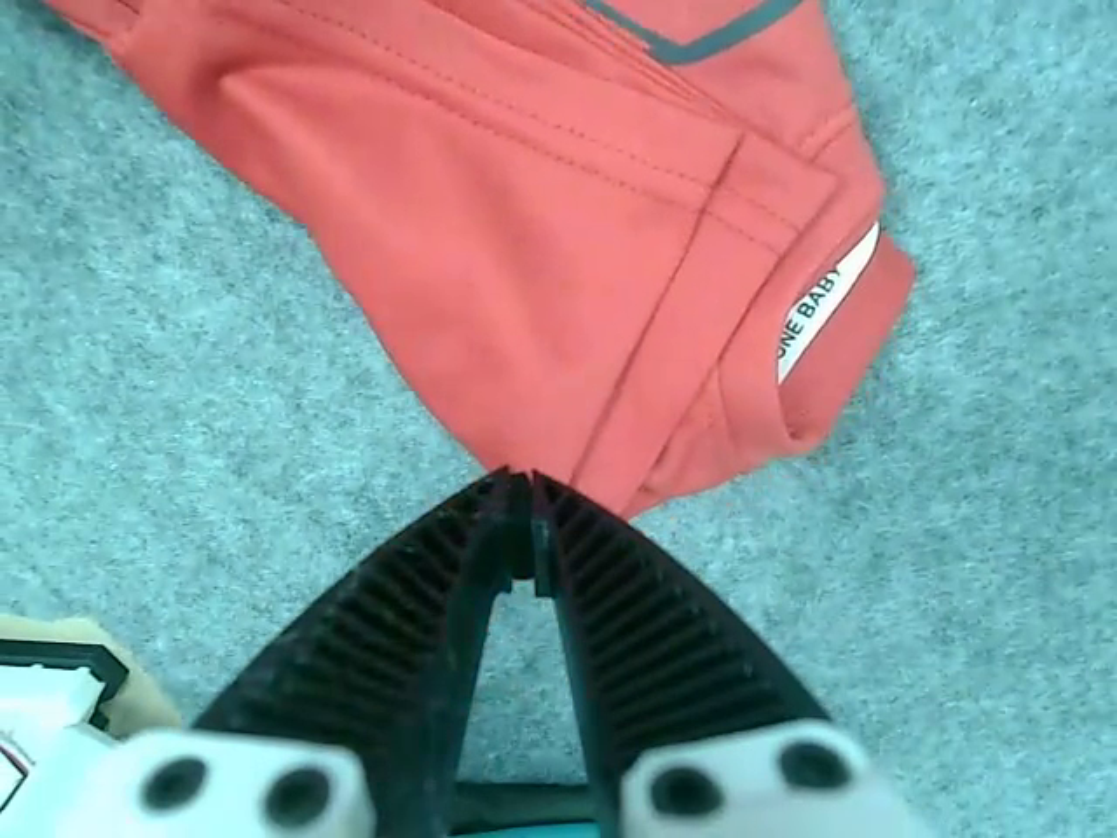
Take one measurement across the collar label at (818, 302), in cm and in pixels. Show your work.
Actual size: about 3.8 cm
Endpoints: (777, 360), (876, 222)
Size in the image = sqrt((876 - 777)^2 + (360 - 222)^2) = 170 px
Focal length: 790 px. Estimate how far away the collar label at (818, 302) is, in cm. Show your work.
Distance from the camera = focal length * actual size / size in the image = 790 * 3.8 / 170 = 17.7 cm
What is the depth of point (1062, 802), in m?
0.277
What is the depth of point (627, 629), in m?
0.097
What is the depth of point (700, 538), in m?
0.229
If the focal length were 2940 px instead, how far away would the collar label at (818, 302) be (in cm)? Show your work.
Distance from the camera = focal length * actual size / size in the image = 2940 * 3.8 / 170 = 65.7 cm
